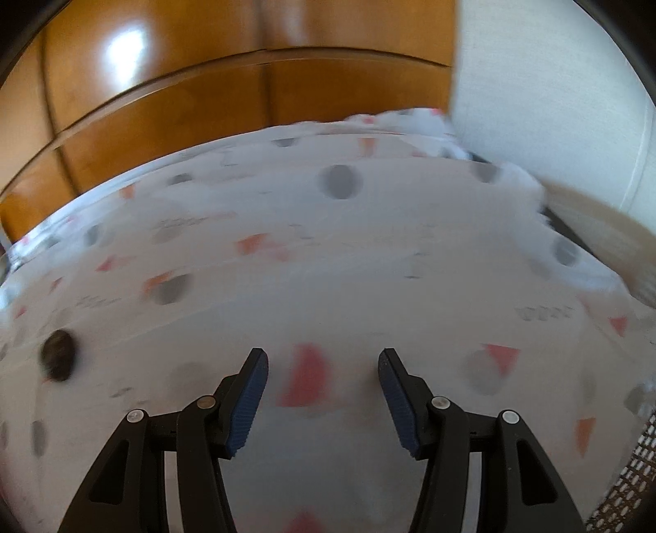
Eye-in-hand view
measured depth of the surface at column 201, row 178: 10 inches
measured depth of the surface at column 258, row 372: 4 inches
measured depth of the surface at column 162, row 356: 5 inches
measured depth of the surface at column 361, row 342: 5 inches
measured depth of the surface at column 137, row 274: 7 inches
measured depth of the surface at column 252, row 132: 13 inches
